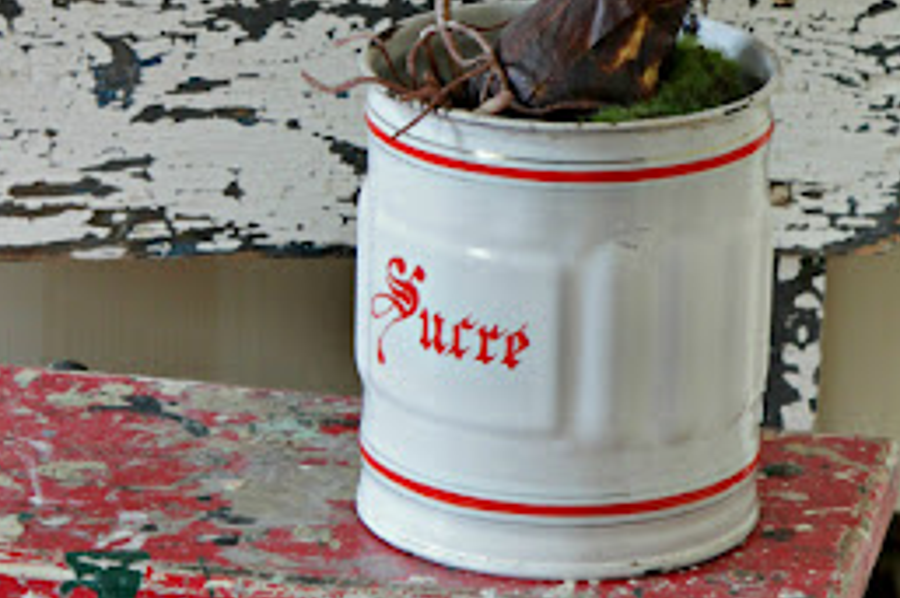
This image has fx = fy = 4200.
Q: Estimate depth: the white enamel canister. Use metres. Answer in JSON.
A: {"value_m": 1.27}
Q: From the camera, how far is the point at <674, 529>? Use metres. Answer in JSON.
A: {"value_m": 1.30}
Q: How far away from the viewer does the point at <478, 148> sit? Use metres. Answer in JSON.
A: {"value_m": 1.27}
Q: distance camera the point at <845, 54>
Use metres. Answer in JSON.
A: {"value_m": 1.46}
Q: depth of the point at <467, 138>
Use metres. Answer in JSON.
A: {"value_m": 1.27}
